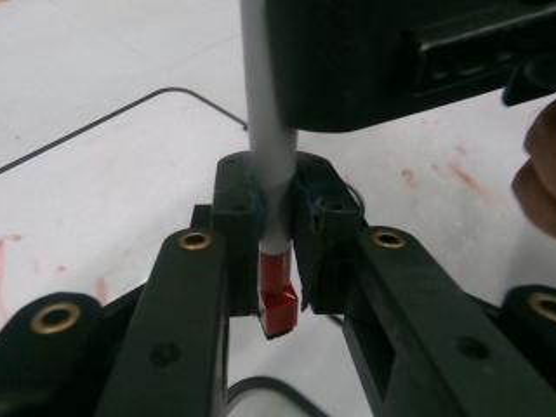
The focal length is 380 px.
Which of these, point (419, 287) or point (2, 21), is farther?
point (2, 21)

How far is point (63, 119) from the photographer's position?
0.733 ft

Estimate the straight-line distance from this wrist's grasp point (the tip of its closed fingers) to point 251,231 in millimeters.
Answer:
27

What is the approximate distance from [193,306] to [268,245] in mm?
51

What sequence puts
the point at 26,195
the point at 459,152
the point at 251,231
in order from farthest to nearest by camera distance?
the point at 459,152 → the point at 26,195 → the point at 251,231

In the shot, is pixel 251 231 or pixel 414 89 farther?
pixel 251 231

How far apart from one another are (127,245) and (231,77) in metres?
0.176

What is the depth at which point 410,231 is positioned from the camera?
22.6 centimetres

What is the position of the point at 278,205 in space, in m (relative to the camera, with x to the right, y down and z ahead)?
(0.000, -0.001, 0.102)

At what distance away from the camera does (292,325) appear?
0.120m

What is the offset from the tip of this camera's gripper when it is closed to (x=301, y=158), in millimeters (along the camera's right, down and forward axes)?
(10, -10, 1)

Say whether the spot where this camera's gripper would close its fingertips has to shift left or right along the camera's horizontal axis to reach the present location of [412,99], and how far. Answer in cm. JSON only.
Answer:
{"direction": "right", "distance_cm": 2.5}

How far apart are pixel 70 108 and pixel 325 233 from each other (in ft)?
0.712

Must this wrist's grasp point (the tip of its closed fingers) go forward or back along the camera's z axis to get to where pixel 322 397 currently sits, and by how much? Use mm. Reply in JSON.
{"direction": "forward", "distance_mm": 42}

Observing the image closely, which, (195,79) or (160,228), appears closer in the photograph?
(160,228)

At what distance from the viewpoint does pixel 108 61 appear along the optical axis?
0.273 m

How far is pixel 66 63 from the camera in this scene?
261 mm

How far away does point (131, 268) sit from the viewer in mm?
166

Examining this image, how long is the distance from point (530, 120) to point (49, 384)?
0.414 m

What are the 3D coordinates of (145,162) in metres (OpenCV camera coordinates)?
(-0.076, -0.026, 0.210)

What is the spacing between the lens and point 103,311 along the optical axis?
0.063m

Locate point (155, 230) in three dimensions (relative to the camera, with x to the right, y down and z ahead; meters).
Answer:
(-0.060, 0.011, 0.182)

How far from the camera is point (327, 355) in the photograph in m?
0.161

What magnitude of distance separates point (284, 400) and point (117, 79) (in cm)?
23.5

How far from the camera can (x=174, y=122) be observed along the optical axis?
0.238 m

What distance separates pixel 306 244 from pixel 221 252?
0.027 m

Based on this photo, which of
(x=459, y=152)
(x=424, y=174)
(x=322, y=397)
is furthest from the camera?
(x=459, y=152)
